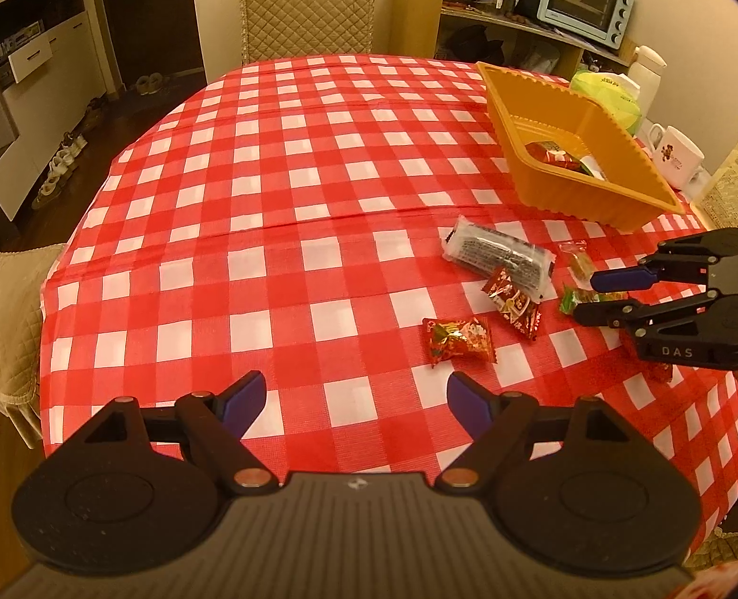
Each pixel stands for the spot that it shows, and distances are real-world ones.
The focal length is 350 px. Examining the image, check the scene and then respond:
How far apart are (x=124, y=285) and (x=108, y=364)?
65 millimetres

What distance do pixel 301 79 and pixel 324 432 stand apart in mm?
489

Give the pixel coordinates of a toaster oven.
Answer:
(586,9)

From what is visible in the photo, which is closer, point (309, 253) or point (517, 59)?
point (309, 253)

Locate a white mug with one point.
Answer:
(677, 154)

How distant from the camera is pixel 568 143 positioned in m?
0.417

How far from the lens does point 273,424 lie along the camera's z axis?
194 millimetres

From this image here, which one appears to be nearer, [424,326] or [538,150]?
[424,326]

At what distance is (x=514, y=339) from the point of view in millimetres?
237

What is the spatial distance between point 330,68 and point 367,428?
531mm

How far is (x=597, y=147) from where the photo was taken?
1.298 feet

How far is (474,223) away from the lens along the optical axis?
0.292 metres

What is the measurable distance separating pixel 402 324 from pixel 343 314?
41mm

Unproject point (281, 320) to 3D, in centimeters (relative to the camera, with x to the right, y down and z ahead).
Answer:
(-5.8, 1.4, 23.1)

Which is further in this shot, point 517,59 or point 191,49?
point 191,49

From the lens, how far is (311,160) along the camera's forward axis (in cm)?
33.1

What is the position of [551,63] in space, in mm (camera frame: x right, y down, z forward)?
(716, -898, 999)

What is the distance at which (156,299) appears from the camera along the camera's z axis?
0.227 m

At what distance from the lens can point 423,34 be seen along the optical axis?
2.851 ft
